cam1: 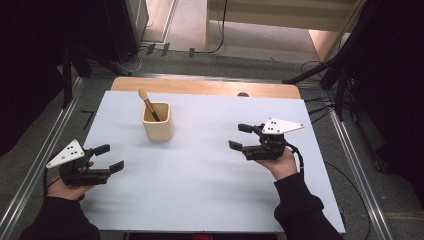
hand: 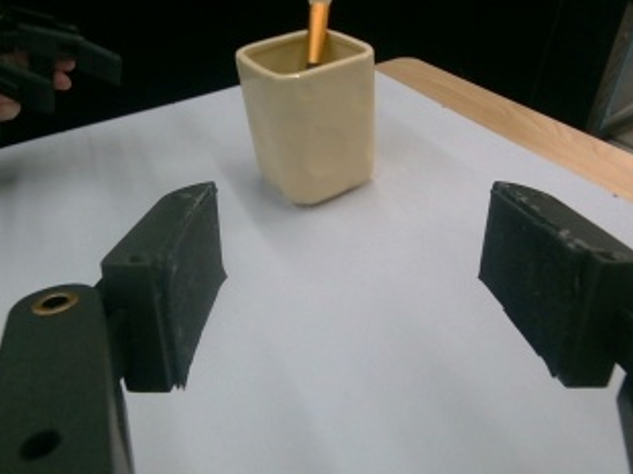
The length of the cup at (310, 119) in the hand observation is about 138 millimetres.
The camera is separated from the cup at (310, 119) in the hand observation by 304 millimetres.
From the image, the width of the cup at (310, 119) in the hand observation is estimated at 94 millimetres.
